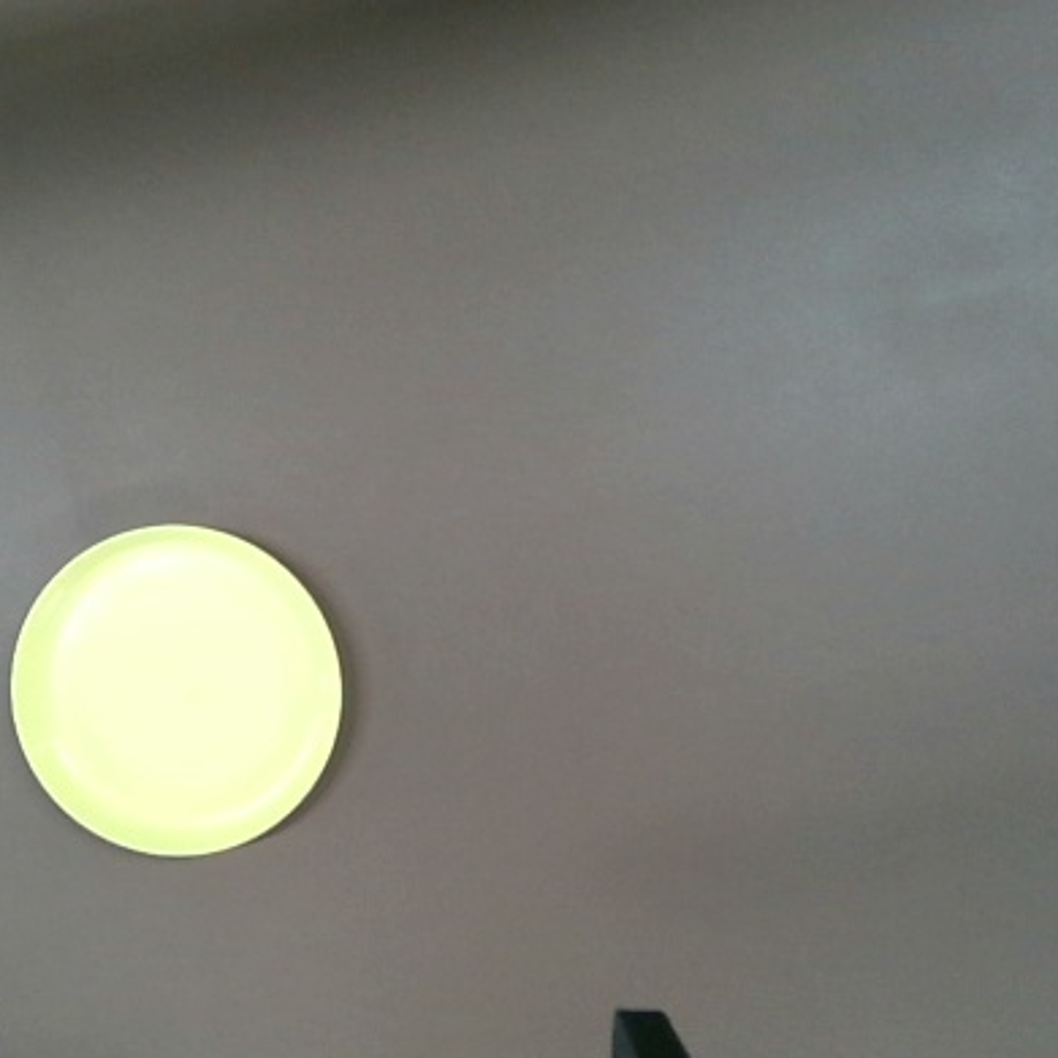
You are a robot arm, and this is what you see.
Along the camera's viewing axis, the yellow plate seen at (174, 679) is 23.3 inches out.
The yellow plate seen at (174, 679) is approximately 7.2 inches in width.
